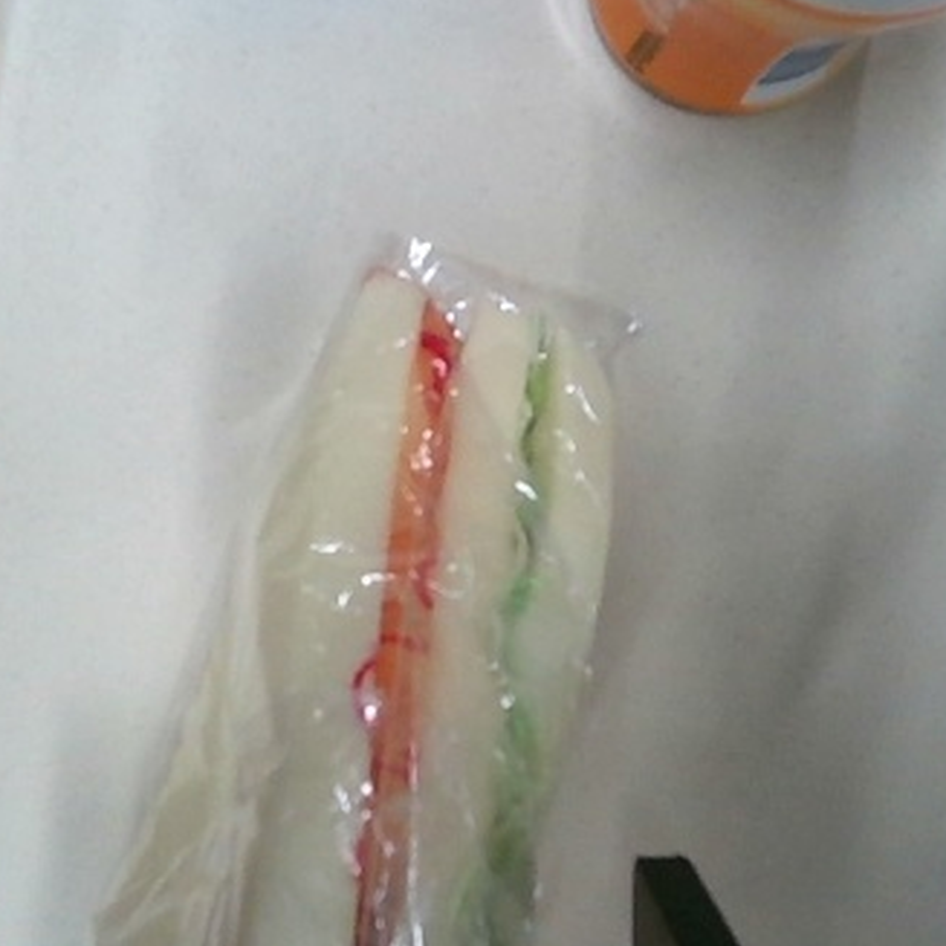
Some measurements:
Query: what's the side-to-side gap from the fingers to the sandwich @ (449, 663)
Roughly is fine. Reply in plain English.
Result: The TCP must translate sideways to align with the sandwich, by 2 cm to the right.
